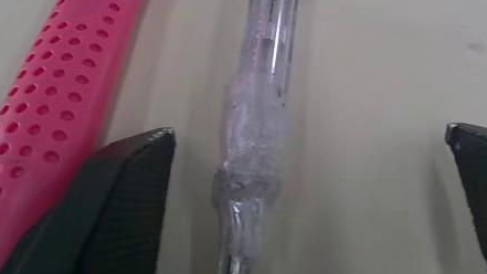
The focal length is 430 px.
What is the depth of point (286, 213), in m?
0.096
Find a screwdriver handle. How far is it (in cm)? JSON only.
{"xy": [44, 128], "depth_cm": 9.2}
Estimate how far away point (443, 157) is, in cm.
10.9
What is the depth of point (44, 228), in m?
0.059
